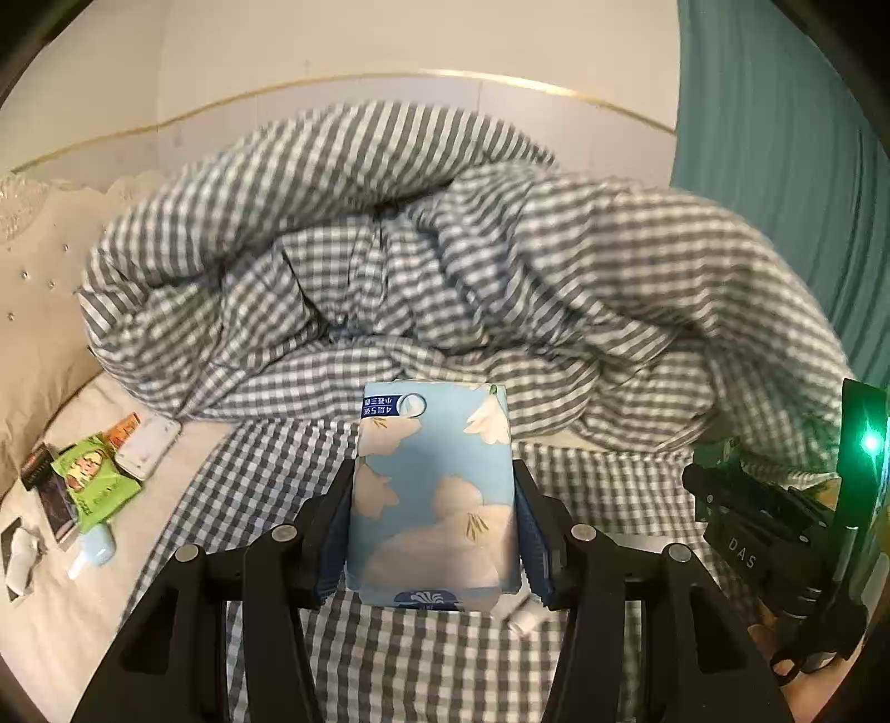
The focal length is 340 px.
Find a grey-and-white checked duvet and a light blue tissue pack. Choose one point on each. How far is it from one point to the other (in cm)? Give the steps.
Grey-and-white checked duvet: at (350, 247), depth ≈ 36.6 cm
Light blue tissue pack: at (434, 515), depth ≈ 9.6 cm
Difference across the image ≈ 21.5 cm
Depth difference = 36.6 − 9.6 = 27.0 cm
Total distance = √(difference across the image² + depth difference²) = √(21.5² + 27.0²) = 34.5 cm
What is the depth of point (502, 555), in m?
0.090
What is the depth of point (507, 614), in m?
0.246
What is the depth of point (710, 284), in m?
0.256
